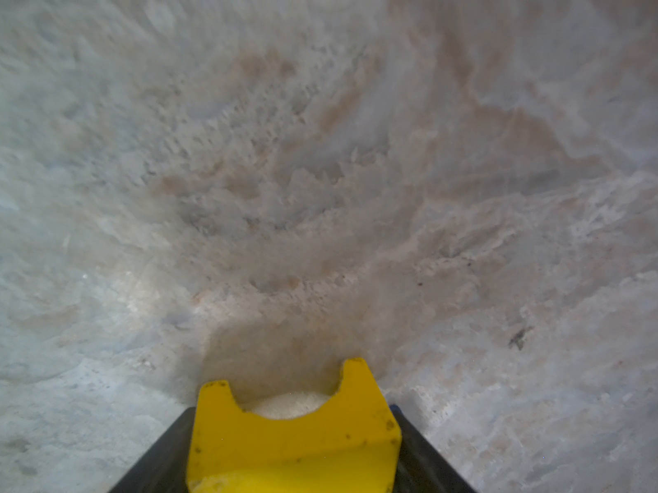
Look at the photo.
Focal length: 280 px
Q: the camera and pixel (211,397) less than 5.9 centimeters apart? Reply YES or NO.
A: NO.
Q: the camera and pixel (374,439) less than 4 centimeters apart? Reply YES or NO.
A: NO.
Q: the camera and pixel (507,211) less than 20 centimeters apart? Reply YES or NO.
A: YES.
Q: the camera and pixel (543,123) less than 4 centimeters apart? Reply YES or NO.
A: NO.
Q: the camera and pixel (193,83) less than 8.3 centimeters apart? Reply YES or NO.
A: YES.
